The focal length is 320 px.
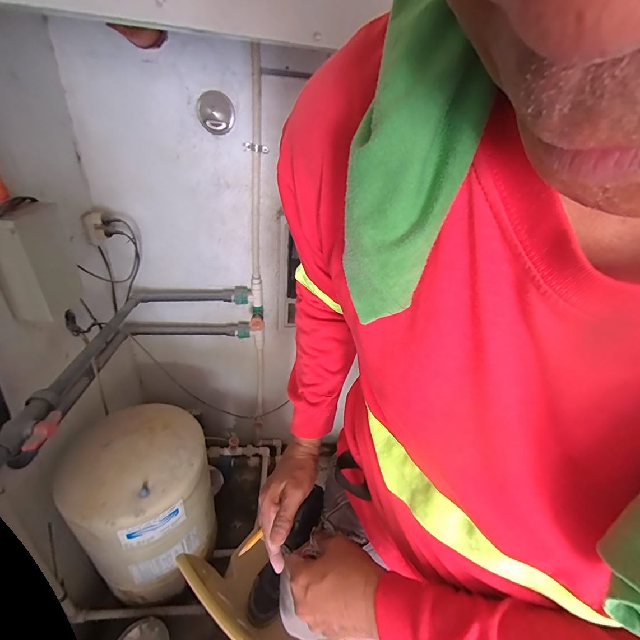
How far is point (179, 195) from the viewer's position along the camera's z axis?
1.123 metres

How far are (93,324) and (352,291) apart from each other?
3.596ft

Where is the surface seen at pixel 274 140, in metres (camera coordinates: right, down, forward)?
(-0.148, -0.588, 1.049)

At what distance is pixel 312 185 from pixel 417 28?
0.106 meters

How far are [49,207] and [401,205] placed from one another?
968 millimetres

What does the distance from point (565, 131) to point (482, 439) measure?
167 mm

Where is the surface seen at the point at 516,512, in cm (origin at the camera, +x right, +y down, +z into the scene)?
(11.4, 11.1, 18.5)

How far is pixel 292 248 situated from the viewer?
3.822ft

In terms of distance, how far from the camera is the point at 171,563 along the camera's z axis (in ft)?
3.269

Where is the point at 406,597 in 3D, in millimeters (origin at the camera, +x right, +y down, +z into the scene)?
(72, 231, 266)

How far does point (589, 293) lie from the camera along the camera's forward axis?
12.2cm

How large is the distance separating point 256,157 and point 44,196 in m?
0.608

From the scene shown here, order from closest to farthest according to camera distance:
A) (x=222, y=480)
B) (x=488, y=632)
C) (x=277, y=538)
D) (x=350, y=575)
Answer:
(x=488, y=632)
(x=350, y=575)
(x=277, y=538)
(x=222, y=480)

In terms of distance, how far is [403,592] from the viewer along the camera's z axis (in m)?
0.271

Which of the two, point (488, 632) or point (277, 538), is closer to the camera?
point (488, 632)

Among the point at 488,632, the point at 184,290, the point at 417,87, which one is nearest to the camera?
the point at 417,87

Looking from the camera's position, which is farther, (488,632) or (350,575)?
(350,575)

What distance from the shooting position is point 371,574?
0.301 metres

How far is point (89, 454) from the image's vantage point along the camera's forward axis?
86.8 centimetres

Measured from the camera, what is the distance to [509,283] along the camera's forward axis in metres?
0.150

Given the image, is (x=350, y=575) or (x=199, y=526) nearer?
(x=350, y=575)

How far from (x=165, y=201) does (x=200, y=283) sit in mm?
313

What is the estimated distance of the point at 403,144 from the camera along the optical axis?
128mm
